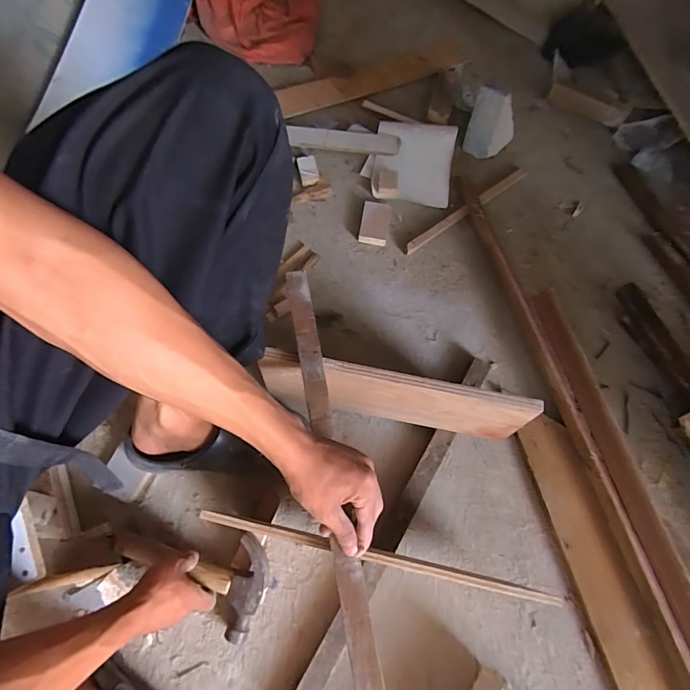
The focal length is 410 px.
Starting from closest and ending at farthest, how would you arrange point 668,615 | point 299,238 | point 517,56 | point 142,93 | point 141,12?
1. point 142,93
2. point 668,615
3. point 299,238
4. point 141,12
5. point 517,56

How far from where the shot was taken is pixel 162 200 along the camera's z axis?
0.299 meters

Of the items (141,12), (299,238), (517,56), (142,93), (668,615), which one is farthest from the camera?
(517,56)

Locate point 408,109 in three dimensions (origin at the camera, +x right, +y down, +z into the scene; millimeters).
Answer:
(157, -580, 1004)

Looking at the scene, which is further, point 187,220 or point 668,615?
point 668,615

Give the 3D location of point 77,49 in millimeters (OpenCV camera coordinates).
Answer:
(-577, -638, 882)

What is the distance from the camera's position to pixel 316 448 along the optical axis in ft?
1.270

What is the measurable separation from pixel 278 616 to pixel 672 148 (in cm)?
131.5

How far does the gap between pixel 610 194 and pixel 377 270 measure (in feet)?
1.967

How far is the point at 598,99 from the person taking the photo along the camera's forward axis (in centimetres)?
104.8

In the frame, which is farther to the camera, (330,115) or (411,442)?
(330,115)

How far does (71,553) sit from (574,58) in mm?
1754

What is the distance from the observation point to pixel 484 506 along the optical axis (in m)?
0.644

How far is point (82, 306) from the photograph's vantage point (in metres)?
0.266

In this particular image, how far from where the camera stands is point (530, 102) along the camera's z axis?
3.419ft

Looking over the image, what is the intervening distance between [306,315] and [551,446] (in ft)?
1.499

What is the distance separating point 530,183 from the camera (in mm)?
935

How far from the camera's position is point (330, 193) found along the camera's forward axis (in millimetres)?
878

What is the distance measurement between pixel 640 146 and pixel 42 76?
1388 millimetres

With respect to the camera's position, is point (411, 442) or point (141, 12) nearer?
point (411, 442)

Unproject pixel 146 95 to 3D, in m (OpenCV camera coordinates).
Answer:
(-0.133, -0.167, 0.273)

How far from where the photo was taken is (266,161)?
0.324m

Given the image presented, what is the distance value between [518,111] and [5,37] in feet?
3.765
